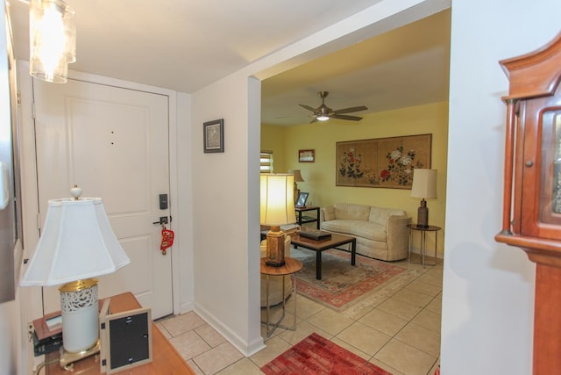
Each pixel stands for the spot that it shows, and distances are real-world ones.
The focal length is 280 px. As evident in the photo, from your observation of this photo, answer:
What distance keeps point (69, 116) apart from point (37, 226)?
2.78 ft

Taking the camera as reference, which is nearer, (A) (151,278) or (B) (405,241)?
(A) (151,278)

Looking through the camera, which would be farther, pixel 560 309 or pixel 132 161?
pixel 132 161

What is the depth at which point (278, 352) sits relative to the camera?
2168mm

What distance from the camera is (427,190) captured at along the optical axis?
154 inches

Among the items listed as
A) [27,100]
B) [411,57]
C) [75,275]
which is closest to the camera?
[75,275]

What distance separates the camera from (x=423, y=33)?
198 cm

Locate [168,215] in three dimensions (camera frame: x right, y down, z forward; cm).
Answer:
(-108, 27, 268)

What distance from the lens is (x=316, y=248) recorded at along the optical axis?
3.55m

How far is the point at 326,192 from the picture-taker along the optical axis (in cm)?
597

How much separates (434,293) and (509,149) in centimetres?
306

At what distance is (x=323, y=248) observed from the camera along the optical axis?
3.56 m

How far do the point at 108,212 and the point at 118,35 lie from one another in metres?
1.42

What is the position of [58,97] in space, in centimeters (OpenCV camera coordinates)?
(-166, -67, 207)

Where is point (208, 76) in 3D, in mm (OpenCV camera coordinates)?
(-594, -907, 2275)

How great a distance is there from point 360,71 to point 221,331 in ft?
9.10

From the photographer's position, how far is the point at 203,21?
145 cm

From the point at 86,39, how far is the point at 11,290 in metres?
1.51

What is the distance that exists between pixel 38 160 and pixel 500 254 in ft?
9.11

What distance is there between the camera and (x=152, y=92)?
2.52m

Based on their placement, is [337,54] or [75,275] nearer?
[75,275]

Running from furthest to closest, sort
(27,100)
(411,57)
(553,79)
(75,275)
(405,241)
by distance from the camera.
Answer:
(405,241), (411,57), (27,100), (75,275), (553,79)

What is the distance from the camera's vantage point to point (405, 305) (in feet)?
9.55
